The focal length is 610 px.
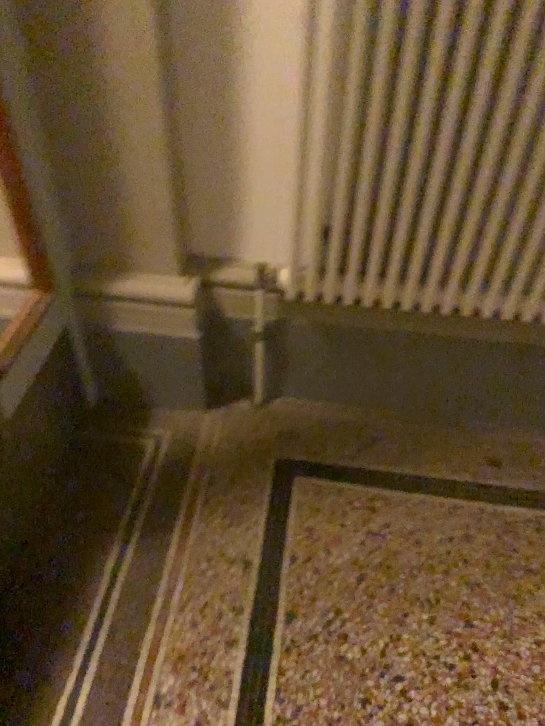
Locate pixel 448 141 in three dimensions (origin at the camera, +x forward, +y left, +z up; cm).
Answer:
(121, -35, 42)

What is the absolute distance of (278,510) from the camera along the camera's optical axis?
1.52 m

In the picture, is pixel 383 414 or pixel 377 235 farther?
pixel 383 414

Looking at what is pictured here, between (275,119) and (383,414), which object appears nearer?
(275,119)

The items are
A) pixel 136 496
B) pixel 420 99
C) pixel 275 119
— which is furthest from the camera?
pixel 136 496

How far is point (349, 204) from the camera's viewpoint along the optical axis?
52.2 inches

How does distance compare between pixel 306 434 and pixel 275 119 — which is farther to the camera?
pixel 306 434

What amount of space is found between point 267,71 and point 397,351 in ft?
2.57

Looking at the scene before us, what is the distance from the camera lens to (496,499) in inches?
61.5

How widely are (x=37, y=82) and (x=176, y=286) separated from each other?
528 millimetres

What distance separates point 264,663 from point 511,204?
1.07m

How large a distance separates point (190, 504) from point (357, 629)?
0.49 m

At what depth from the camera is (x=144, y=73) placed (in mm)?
1187

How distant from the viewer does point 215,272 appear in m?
1.55

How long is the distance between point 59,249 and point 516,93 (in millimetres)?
999

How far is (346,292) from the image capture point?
4.72 ft

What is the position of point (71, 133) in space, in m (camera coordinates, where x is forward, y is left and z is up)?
(1.28, 0.42, 0.46)

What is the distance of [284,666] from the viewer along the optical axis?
125 cm

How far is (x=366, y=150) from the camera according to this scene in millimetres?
1249

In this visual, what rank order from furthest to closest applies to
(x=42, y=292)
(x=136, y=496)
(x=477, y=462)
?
(x=477, y=462), (x=136, y=496), (x=42, y=292)

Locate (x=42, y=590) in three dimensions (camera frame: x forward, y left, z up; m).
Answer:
(1.35, 0.51, -0.52)

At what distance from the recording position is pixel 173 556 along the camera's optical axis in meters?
1.42

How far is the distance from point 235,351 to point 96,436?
0.45 meters
